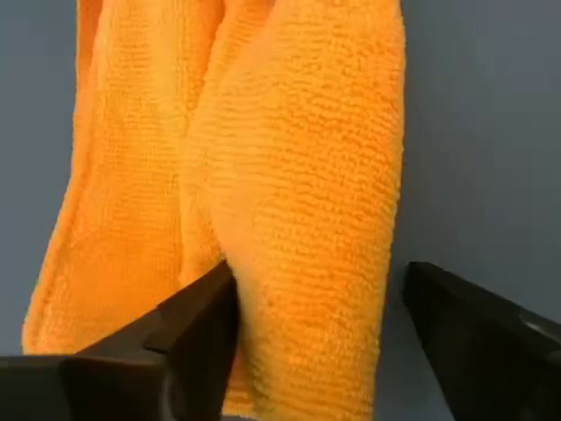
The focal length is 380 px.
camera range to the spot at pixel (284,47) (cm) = 9.4
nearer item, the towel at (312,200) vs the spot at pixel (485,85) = towel at (312,200)
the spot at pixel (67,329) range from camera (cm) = 11.3
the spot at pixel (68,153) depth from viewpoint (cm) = 14.1
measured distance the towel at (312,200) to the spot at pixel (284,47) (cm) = 3.9
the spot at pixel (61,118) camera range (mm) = 144
